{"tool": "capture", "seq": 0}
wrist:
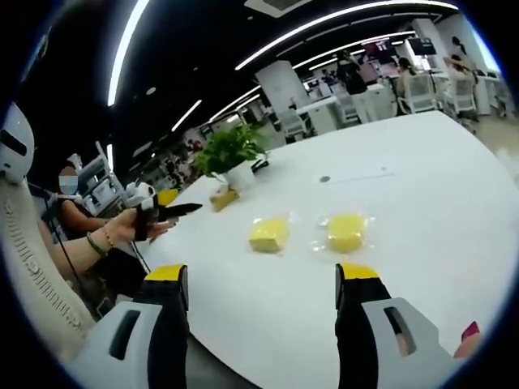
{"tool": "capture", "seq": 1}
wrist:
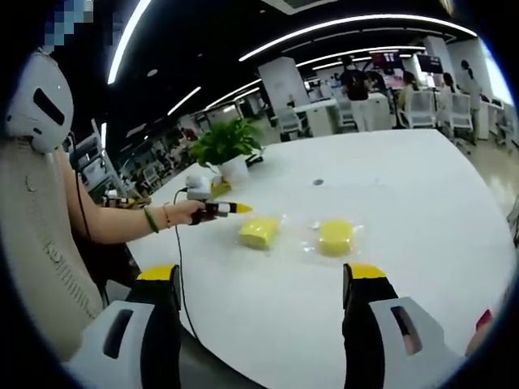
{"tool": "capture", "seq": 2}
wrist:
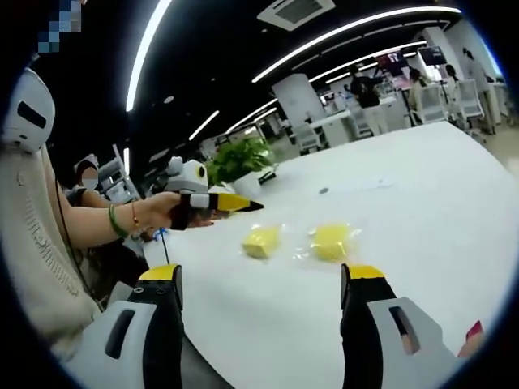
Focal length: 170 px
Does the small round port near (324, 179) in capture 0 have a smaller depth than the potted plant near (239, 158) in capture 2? Yes.
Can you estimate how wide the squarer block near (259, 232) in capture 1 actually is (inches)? 3.9 in.
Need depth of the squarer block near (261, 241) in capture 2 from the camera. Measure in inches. 16.9 in.
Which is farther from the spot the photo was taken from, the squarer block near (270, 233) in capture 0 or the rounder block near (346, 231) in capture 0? The squarer block.
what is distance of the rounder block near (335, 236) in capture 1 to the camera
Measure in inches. 12.9 in.
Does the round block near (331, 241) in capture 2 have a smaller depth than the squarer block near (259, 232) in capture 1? Yes.
